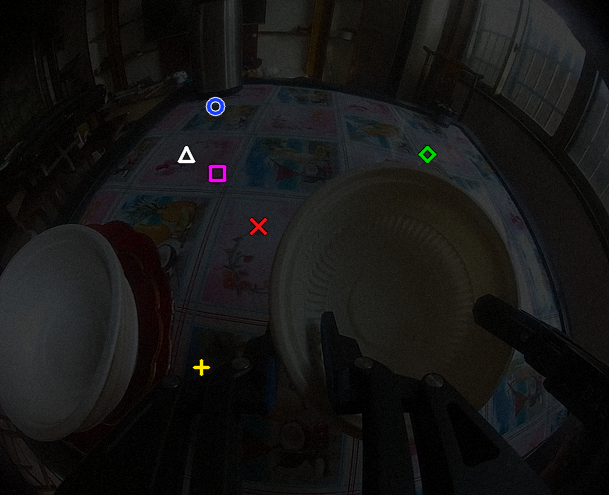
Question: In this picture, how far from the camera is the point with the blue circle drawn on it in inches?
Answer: Somewhere near 15.5 inches.

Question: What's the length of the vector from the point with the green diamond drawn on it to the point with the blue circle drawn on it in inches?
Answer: Around 17.1 inches, point to point.

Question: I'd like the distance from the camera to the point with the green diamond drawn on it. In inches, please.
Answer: Maybe 14.4 inches.

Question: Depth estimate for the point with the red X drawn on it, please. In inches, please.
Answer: Around 9.2 inches.

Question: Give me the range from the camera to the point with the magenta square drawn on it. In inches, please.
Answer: Close to 10.7 inches.

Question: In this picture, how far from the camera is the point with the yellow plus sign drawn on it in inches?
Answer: It's about 6.2 inches away.

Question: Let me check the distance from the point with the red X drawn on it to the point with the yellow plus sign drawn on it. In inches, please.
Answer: About 5.6 inches apart.

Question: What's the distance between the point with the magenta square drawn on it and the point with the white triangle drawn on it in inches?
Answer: Just about 3.1 inches.

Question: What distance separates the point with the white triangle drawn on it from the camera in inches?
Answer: About 11.5 inches from the camera.

